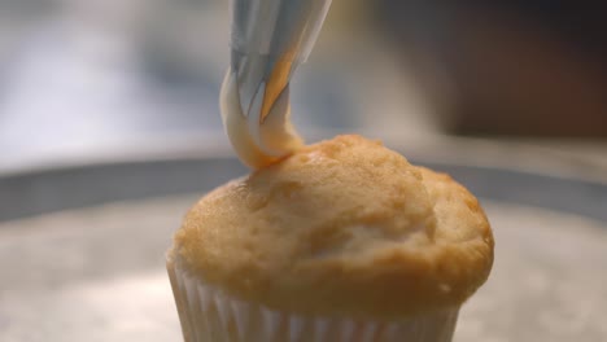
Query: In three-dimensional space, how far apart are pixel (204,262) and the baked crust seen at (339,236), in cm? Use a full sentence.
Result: The segment joining pixel (204,262) and the baked crust seen at (339,236) has a length of 3.0 centimetres.
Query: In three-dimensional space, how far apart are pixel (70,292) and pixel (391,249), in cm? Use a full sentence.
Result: The segment joining pixel (70,292) and pixel (391,249) has a length of 12.0 centimetres.
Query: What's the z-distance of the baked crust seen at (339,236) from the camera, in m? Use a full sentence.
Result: The baked crust seen at (339,236) lies at roughly 0.248 metres from the camera.
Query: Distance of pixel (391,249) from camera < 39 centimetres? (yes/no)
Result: yes
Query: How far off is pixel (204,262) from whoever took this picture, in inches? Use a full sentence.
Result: The distance from the camera to pixel (204,262) is 10.0 inches.
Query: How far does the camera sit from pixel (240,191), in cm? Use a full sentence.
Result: Seen from the camera, pixel (240,191) lies at a depth of 26.6 centimetres.
